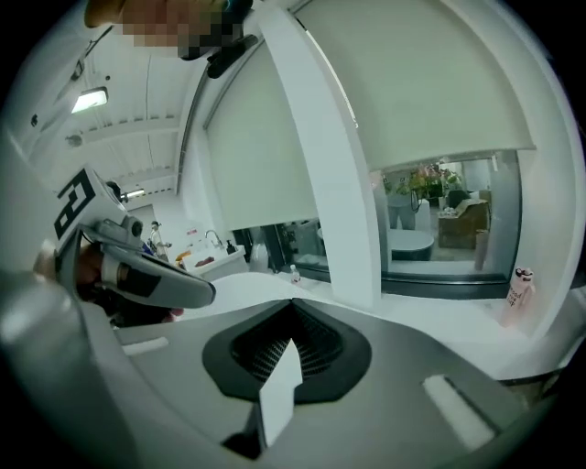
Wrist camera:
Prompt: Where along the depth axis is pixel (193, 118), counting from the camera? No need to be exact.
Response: It's roughly 1.47 m from the lens.

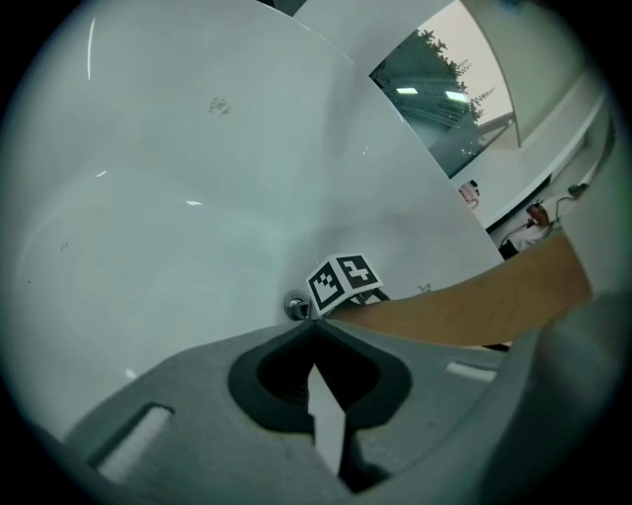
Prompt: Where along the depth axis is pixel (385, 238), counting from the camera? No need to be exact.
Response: It's roughly 0.36 m from the lens.

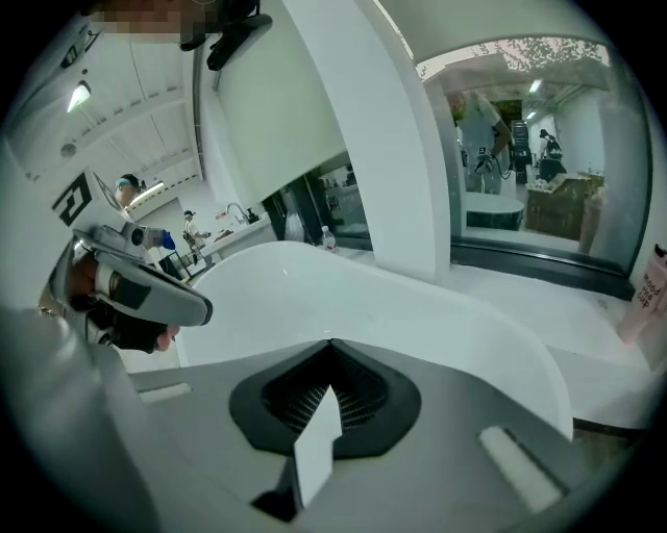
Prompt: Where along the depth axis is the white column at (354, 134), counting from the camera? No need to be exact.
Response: It's roughly 0.33 m from the lens.

